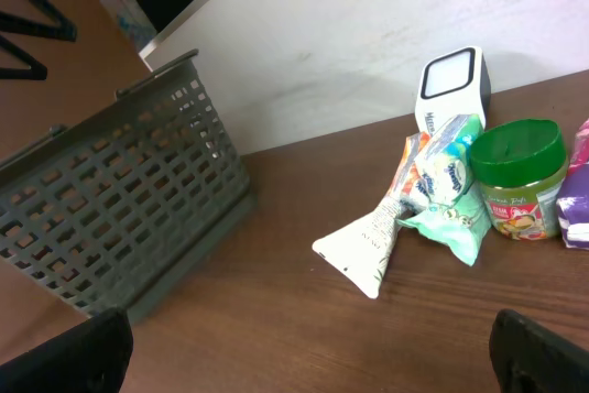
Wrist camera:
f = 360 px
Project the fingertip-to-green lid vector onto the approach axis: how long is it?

~18.8 centimetres.

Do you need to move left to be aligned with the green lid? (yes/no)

No.

